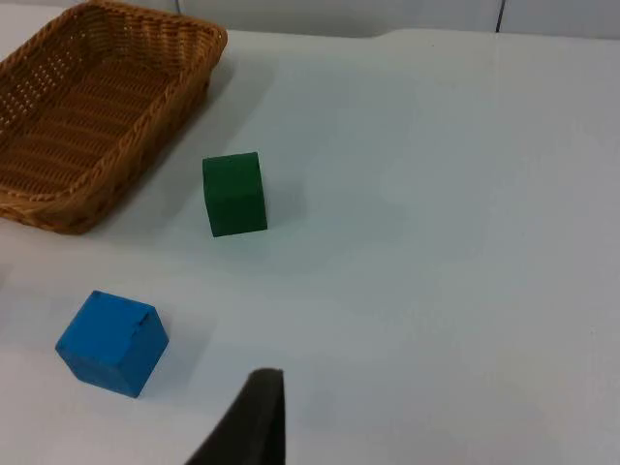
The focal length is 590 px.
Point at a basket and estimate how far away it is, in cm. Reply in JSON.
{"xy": [88, 108], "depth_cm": 62.1}
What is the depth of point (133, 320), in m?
0.404
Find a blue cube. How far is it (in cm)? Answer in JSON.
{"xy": [111, 343], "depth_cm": 39.3}
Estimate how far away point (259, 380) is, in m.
0.111
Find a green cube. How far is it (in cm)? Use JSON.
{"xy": [234, 192], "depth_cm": 48.3}
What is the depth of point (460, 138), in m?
0.585
